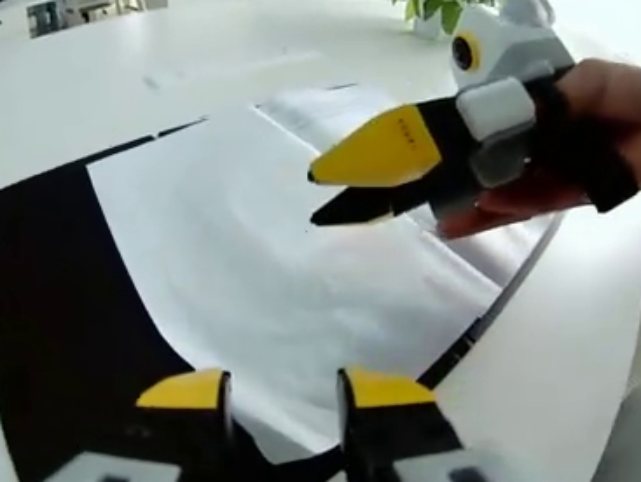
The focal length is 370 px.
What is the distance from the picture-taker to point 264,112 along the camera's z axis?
0.357m

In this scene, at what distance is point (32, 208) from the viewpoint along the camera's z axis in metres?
0.230

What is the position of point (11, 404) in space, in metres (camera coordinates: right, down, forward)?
(-0.159, 0.094, 0.130)

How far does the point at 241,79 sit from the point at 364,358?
1.308 feet

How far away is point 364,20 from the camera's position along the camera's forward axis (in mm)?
867

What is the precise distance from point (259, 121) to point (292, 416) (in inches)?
10.81

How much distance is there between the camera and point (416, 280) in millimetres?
229

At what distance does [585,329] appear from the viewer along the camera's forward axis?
22.1 cm

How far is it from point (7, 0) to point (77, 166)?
2992 mm

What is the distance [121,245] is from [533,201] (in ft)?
0.834

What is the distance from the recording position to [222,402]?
9.3 centimetres

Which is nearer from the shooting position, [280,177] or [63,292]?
[63,292]

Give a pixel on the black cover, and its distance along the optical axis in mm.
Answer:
(62,327), 171 mm

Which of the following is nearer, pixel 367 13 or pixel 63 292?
pixel 63 292

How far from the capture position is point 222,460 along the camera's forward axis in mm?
71

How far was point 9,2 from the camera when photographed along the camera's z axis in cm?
143.6

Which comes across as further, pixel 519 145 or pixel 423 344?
pixel 423 344

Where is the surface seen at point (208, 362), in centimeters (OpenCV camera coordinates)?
(-5.6, 6.4, 17.7)
